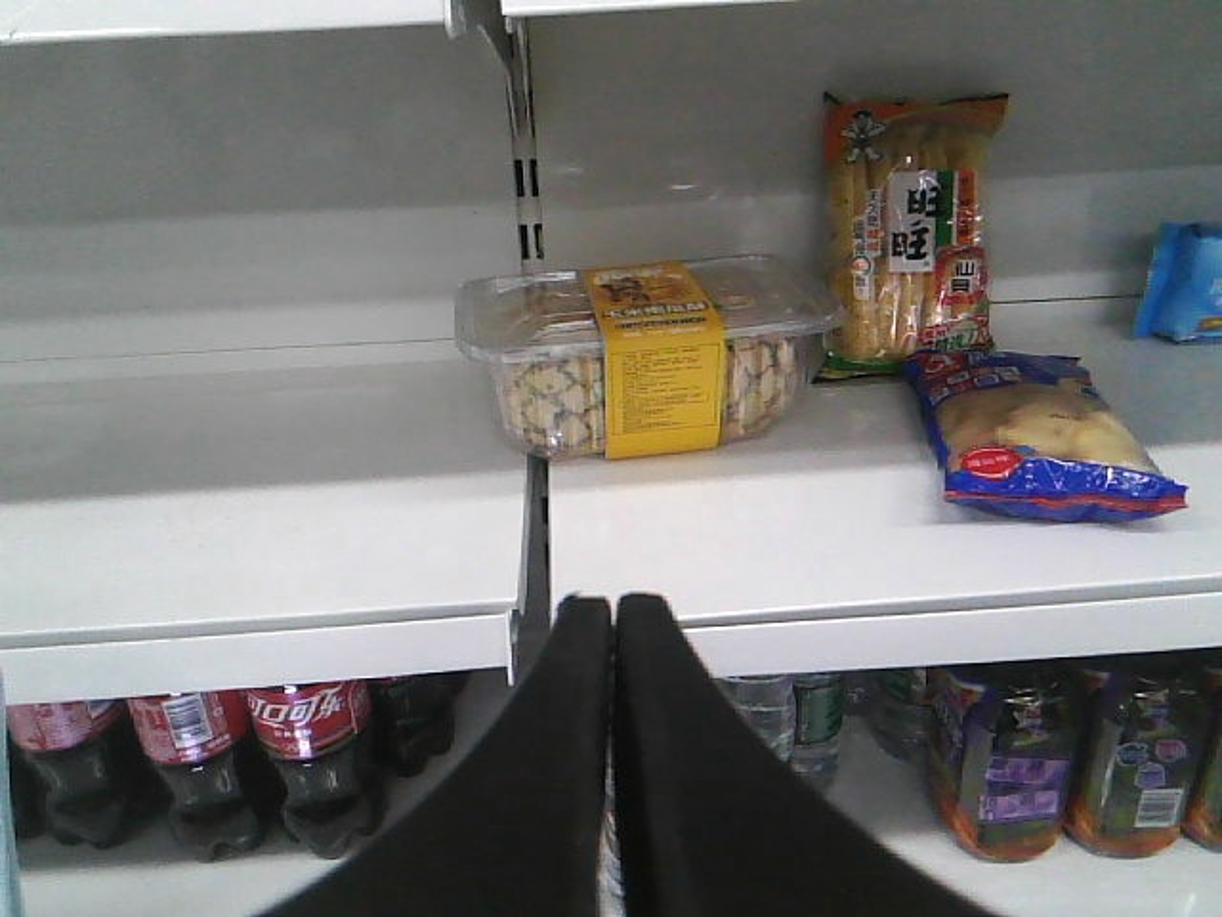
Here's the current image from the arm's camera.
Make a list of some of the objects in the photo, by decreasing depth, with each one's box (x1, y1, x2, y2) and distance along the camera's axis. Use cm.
clear plastic bottle: [867, 667, 930, 766]; 74.8 cm
cola bottle: [369, 672, 462, 778]; 73.3 cm
bright blue package: [1134, 224, 1222, 342]; 71.9 cm
clear plastic bottle: [790, 672, 846, 791]; 68.3 cm
orange snack bag: [821, 96, 1008, 378]; 68.0 cm
cola bottle: [8, 699, 158, 848]; 67.9 cm
cola bottle: [128, 690, 267, 862]; 65.4 cm
cola bottle: [246, 680, 384, 860]; 64.8 cm
clear plastic food container: [456, 256, 842, 458]; 56.3 cm
bright blue package: [905, 352, 1186, 522]; 53.5 cm

